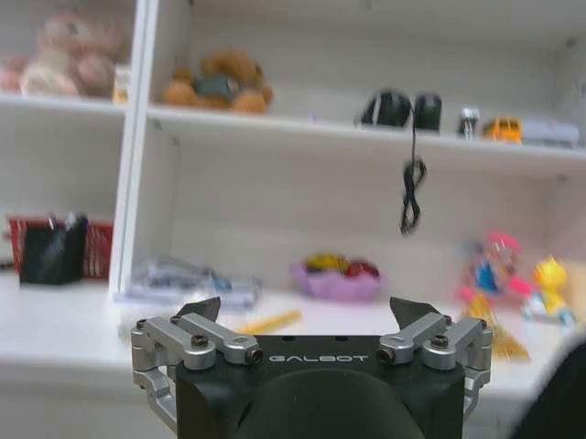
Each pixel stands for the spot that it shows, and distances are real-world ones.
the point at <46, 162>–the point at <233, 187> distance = 45.3 cm
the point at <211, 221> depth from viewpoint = 89.8 cm
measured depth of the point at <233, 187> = 89.7 cm
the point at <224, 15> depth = 88.8 cm
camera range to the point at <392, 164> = 92.0 cm
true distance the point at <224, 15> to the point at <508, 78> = 75.2 cm
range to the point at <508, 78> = 93.3 cm
